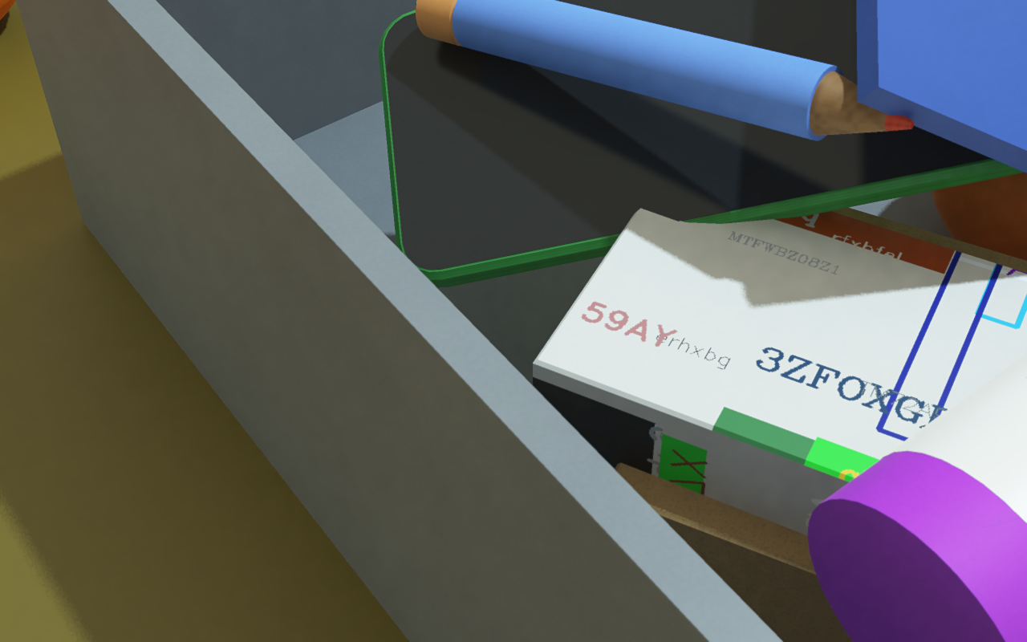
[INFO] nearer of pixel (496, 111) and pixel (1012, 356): pixel (1012, 356)
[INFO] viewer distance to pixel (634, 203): 0.352 m
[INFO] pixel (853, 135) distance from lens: 0.346 m
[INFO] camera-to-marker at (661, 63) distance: 0.328 m
